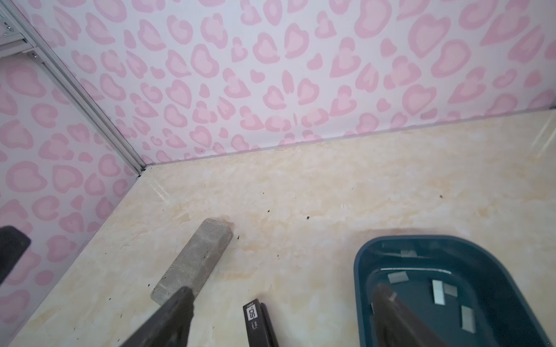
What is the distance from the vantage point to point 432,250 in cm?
28.5

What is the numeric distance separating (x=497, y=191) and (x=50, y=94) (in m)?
1.037

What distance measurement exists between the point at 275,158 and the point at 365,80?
28.8cm

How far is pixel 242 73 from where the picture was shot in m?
0.541

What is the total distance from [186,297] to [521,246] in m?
0.443

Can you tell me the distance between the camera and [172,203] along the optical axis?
57.4cm

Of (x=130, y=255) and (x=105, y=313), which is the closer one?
(x=105, y=313)

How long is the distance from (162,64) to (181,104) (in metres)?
0.103

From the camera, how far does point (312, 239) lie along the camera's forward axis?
392 millimetres

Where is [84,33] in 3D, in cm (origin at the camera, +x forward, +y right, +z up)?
(52.9, -47.4, 32.1)

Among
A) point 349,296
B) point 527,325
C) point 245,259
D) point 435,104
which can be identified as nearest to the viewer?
point 527,325

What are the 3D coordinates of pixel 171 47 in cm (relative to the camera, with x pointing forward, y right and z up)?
(52.4, -26.0, 28.8)

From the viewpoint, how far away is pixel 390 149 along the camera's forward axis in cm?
49.9

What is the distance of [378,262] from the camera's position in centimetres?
31.2

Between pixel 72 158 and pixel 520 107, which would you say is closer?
pixel 520 107

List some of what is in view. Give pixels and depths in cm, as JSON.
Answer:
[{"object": "teal tray", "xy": [359, 282], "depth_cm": 26.5}, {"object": "staples", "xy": [438, 291], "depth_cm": 28.0}, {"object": "grey speckled block", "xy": [195, 259], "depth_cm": 38.7}]

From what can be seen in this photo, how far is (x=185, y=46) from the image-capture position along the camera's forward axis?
51.8 centimetres

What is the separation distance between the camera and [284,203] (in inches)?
18.49
